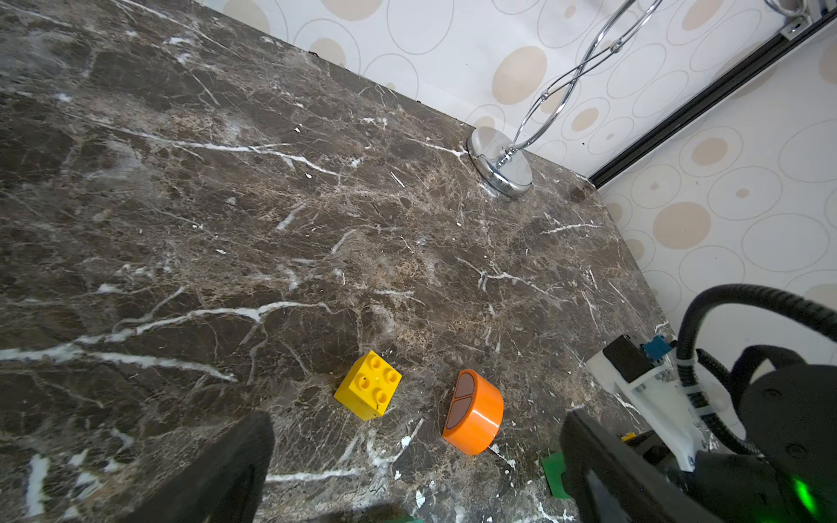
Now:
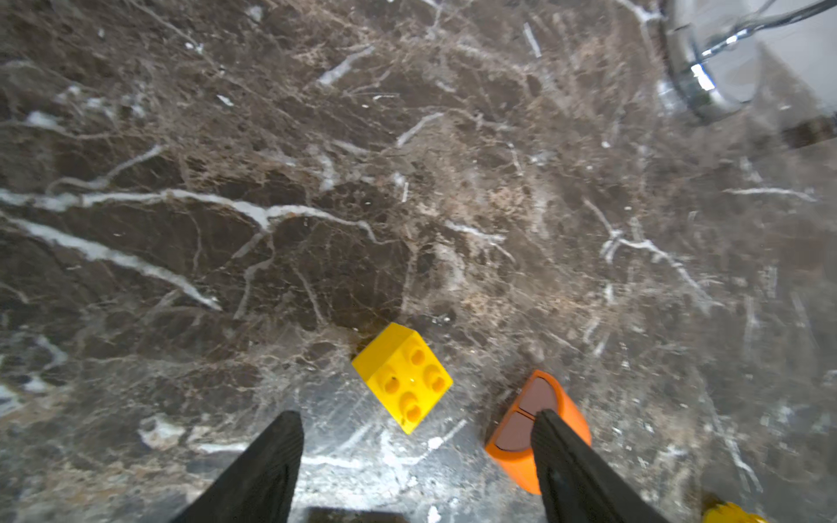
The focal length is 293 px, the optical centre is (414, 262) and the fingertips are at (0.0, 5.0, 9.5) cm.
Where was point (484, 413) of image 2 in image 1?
[434, 410]
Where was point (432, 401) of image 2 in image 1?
[393, 389]
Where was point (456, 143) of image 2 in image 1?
[368, 243]
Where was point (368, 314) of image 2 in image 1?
[337, 361]
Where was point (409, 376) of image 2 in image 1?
[374, 376]
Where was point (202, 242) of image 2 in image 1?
[218, 339]
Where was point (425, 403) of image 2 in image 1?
[388, 391]
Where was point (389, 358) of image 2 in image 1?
[359, 369]
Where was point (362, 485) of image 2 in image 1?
[361, 487]
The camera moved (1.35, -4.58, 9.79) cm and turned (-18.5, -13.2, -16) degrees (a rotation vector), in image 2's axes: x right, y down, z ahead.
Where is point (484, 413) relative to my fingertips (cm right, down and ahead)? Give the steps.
Match in image 1: (434, 410)
Lens distortion: small
With the camera's turn undone = (434, 410) rotated by (18.5, 13.2, 16) degrees = (471, 317)
Shift in y = 317 - 413 = -96 px
Pixels from centre = 317 - 262 = 55 px
Depth = (focal length * move down - pixels from centre * move ahead) / shift = (293 * (-4.58) - 55 * 9.79) / (-96) = (-1341.94 - 538.45) / (-96) = -1880.39 / (-96) = 19.6 cm
Right of the camera: about 4.7 cm
Down from the camera: about 9.5 cm
Offset = (right, down, depth) - fingertips = (4.7, 9.5, 19.6) - (0.0, 5.0, 9.5) = (4.7, 4.5, 10.1) cm
If I closed now, would that point be between the fingertips? no
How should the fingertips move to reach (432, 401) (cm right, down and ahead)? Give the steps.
Match in image 1: (393, 389)
Lens distortion: small
With the camera's turn undone = (393, 389) rotated by (18.5, 13.2, 16) degrees = (441, 287)
Shift in y = 287 - 401 = -114 px
Pixels from centre = 287 - 262 = 25 px
Depth = (focal length * move down - pixels from centre * move ahead) / shift = (293 * (-4.58) - 25 * 9.79) / (-114) = (-1341.94 - 244.75) / (-114) = -1586.69 / (-114) = 13.9 cm
Right of the camera: about 0.9 cm
Down from the camera: about 6.2 cm
Offset = (right, down, depth) - fingertips = (0.9, 6.2, 13.9) - (0.0, 5.0, 9.5) = (0.9, 1.2, 4.4) cm
If I closed now, would that point be between the fingertips? no
